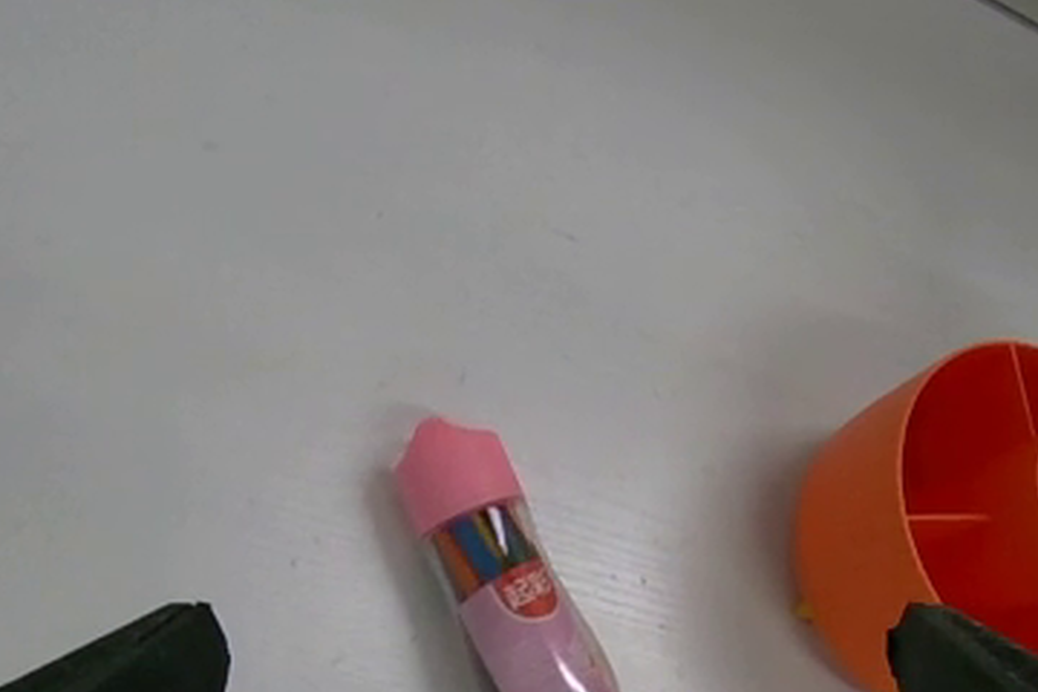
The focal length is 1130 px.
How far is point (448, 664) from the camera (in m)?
0.42
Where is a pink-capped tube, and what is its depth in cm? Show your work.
Location: (462, 500)
Endpoints: (456, 611), (550, 565)
Size in the image = sqrt((550 - 456)^2 + (611 - 565)^2) = 105 px
Actual size: about 3.7 cm
Distance = focal length * actual size / size in the image = 1130 * 3.7 / 105 = 39.8 cm
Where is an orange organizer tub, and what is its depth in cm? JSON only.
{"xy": [987, 494], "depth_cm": 42.2}
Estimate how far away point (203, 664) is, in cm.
14.3
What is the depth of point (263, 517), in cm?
40.6
